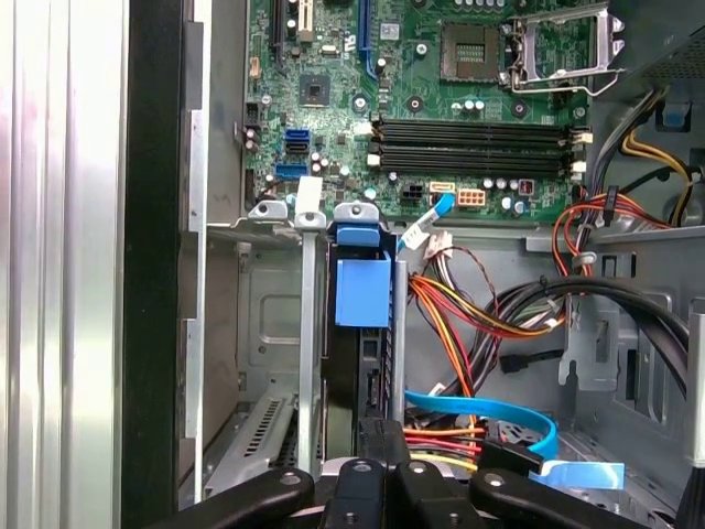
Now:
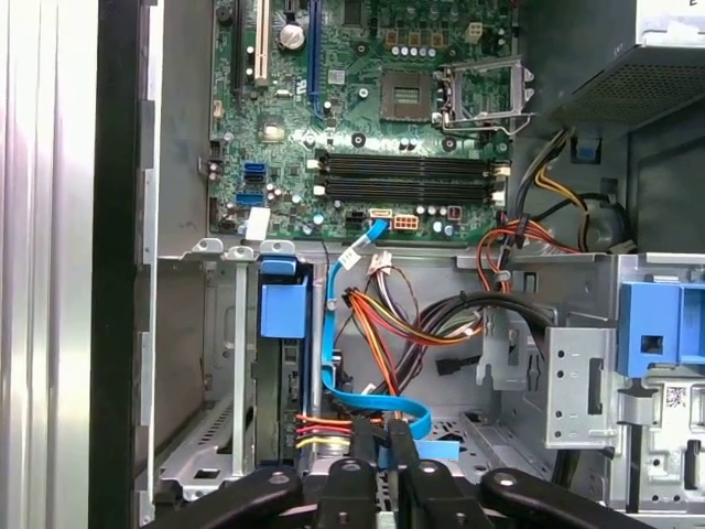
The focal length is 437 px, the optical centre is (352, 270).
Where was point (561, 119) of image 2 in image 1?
[654, 77]
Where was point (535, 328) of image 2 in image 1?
[645, 318]
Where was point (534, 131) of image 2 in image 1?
[615, 95]
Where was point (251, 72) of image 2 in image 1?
[294, 24]
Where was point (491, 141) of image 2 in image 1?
[567, 105]
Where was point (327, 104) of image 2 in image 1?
[381, 61]
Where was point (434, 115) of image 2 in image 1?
[501, 75]
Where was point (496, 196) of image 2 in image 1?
[577, 167]
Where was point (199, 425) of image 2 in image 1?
[239, 432]
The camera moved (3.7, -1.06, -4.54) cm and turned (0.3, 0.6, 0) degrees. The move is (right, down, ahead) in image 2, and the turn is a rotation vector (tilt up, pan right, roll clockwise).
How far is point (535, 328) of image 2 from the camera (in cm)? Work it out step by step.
Same point in image 1: (645, 318)
Lens distortion: small
Corrected for the turn = (645, 318) rotated by (-0.3, -0.6, 0) degrees = (639, 320)
Shift in x = 639 - 535 = 104 px
Pixels from centre = 639 - 352 = 287 px
Depth = (focal length * move right - pixels from centre * move ahead) / shift = (437 * 3.7 - 287 * (-4.54)) / 104 = (1616.9 - (-1302.98)) / 104 = 2919.88 / 104 = 28.1 cm
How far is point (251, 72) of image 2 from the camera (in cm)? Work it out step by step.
Same point in image 1: (294, 24)
Lens distortion: small
Corrected for the turn = (294, 24) rotated by (-0.3, -0.6, 0) degrees = (290, 27)
Shift in y = 27 - 72 = -45 px
Pixels from centre = 27 - 270 = -243 px
Depth = (focal length * move down - pixels from centre * move ahead) / shift = (437 * (-1.06) - (-243) * (-4.54)) / (-45) = (-463.22 - 1103.22) / (-45) = -1566.44 / (-45) = 34.8 cm
